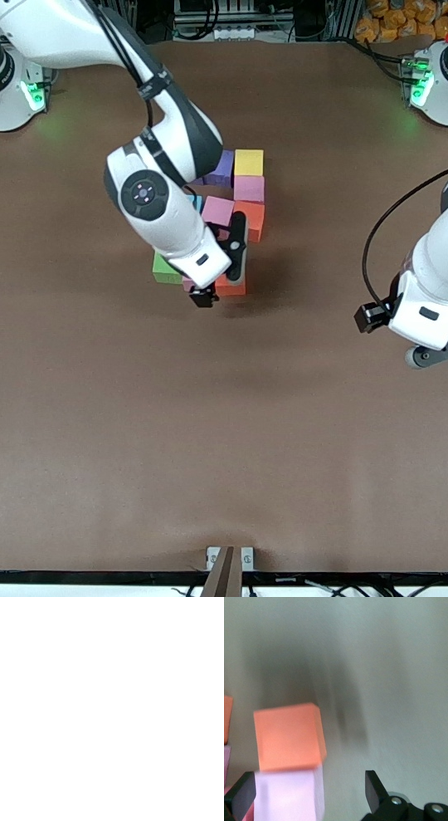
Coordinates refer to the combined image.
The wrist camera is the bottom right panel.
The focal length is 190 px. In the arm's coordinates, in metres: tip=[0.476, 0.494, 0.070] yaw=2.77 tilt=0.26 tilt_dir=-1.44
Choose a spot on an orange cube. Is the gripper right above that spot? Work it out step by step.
Orange cube: pixel (290, 736)
Going straight down, the gripper lands at: (311, 772)
Offset right in the image ~ -0.021 m
Offset up in the image ~ 0.032 m
Image right, in the arm's axes = (cos(yaw), sin(yaw)) = (cos(2.77), sin(2.77)) = (-0.932, 0.363)
Image up, in the arm's axes = (-sin(yaw), cos(yaw)) = (-0.363, -0.932)
Move = offset right * image right + offset up * image up = -0.021 * (-0.932, 0.363) + 0.032 * (-0.363, -0.932) = (0.008, -0.037) m
Target = tip + move = (0.476, 0.494) + (0.008, -0.037) = (0.484, 0.457) m
Distance to move = sqrt(0.008**2 + (-0.037)**2) = 0.038 m
Lined up (within 0.02 m)? 0.038 >= 0.02, so no
